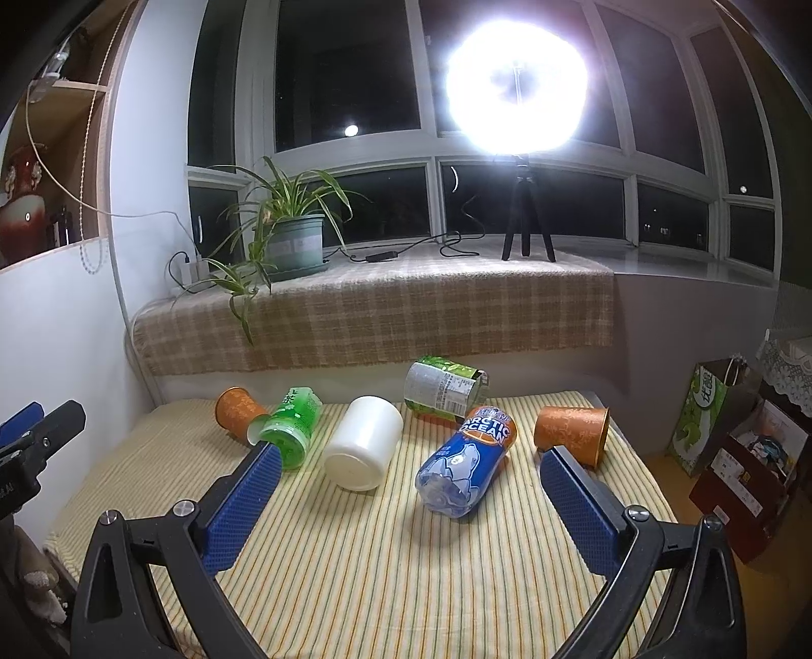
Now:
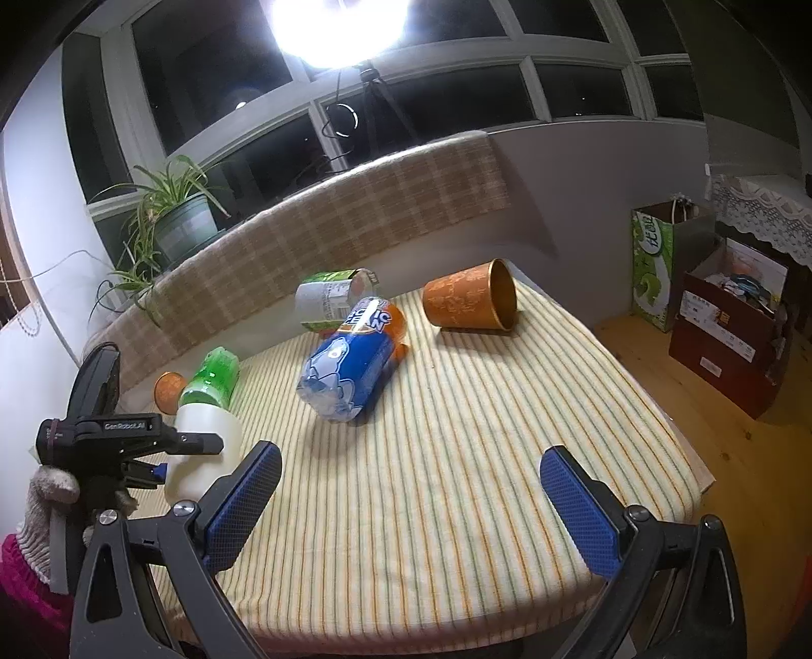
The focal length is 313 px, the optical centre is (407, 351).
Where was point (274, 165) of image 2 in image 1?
[377, 206]
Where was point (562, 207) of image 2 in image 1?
[646, 352]
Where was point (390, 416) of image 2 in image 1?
[493, 522]
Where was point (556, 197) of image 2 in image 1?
[645, 343]
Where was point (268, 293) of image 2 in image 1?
[372, 352]
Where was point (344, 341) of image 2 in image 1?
[475, 449]
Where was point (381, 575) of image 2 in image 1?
[480, 656]
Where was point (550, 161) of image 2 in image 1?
[651, 310]
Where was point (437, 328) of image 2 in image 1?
[535, 448]
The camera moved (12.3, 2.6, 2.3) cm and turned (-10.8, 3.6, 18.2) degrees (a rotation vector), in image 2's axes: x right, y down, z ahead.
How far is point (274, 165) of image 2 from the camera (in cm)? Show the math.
In image 1: (377, 206)
Lens distortion: too large to triangulate
Estimated depth ≈ 96.6 cm
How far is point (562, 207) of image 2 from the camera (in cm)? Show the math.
In image 1: (646, 352)
Lens distortion: too large to triangulate
Estimated depth ≈ 45.3 cm
